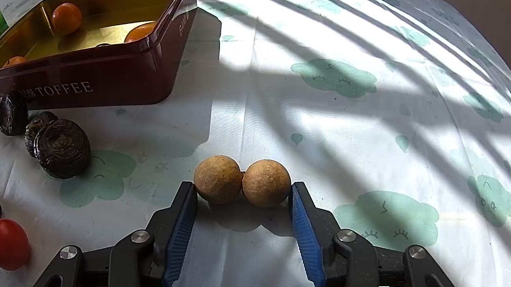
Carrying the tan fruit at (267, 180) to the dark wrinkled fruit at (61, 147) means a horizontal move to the left in the frame.
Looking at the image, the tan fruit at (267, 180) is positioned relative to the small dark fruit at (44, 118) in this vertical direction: down.
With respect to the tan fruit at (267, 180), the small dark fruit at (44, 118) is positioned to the left in the frame.
